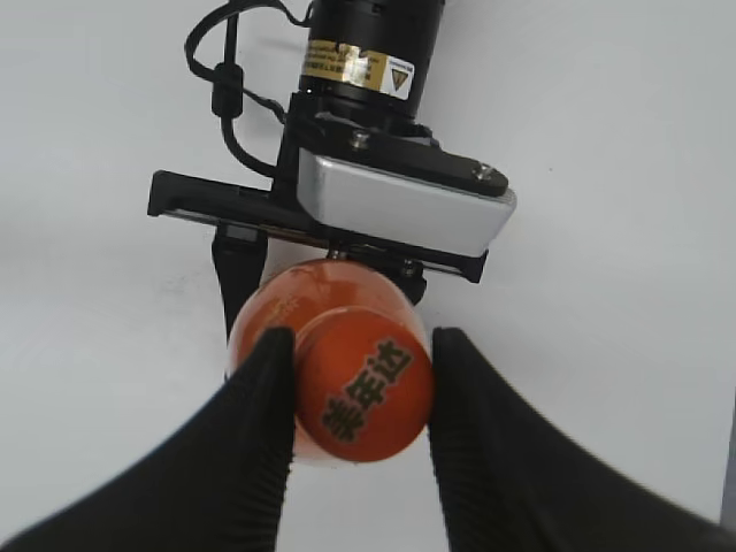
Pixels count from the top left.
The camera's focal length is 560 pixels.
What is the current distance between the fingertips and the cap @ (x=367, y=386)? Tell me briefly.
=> 1.3 cm in a straight line.
